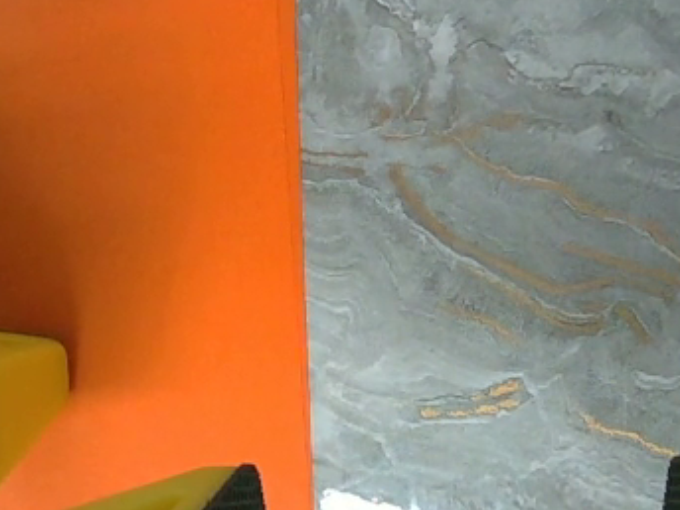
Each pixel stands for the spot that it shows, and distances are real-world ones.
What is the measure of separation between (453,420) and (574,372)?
27 mm

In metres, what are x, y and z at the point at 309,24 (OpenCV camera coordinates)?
(-0.007, -0.050, 0.168)

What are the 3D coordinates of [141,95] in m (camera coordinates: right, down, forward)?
(-0.046, -0.038, 0.189)

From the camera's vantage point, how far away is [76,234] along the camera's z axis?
0.196m

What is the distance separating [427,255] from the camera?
0.155 metres

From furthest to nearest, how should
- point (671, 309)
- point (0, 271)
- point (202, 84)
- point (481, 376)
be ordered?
1. point (0, 271)
2. point (202, 84)
3. point (481, 376)
4. point (671, 309)

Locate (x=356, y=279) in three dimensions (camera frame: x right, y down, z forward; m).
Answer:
(0.004, 0.005, 0.165)

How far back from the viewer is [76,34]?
197mm

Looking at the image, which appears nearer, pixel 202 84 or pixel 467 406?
pixel 467 406

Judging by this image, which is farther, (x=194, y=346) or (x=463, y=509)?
(x=194, y=346)

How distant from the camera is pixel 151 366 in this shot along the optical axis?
0.190 m

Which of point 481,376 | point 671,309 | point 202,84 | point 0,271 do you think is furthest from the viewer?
point 0,271

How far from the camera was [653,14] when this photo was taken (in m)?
0.128

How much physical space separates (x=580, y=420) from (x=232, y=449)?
81 mm

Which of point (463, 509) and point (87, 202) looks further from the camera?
point (87, 202)

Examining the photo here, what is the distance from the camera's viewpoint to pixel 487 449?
5.94 inches

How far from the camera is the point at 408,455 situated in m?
0.161

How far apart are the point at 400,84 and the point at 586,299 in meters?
0.057

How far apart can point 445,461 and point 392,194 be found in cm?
5.5

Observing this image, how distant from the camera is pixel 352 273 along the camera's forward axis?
16.5 cm

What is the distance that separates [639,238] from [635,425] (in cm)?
3.4

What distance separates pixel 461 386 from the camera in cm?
15.3

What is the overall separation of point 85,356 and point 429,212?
3.71 inches
